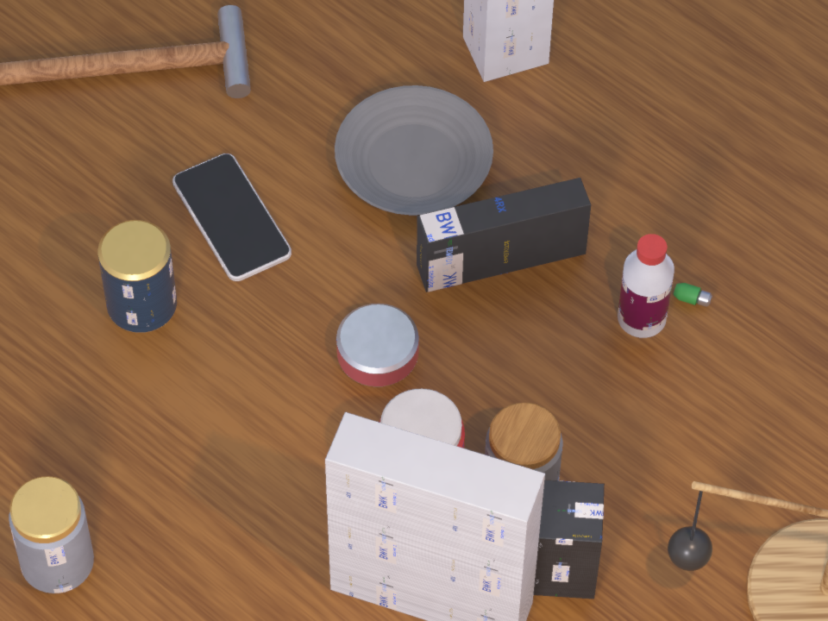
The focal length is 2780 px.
Q1. Answer this for the image: pixel (x=593, y=27) closer to the camera than the jar at (x=51, y=535)?
[A] No
[B] Yes
A1. A

Q2. Straight-line distance, pixel (x=173, y=422) to the jar at (x=51, y=535)?
[A] 0.14 m
[B] 0.25 m
[C] 0.45 m
[D] 0.08 m
A2. B

Q3. From the camera's point of view, is the can at (x=137, y=276) more than 7 m away?
[A] No
[B] Yes
A3. A

Q4. Checking: how far is the box at (x=430, y=525) from my camera right now?
[A] 2.56 m
[B] 4.19 m
[C] 11.23 m
[D] 6.86 m
A4. A

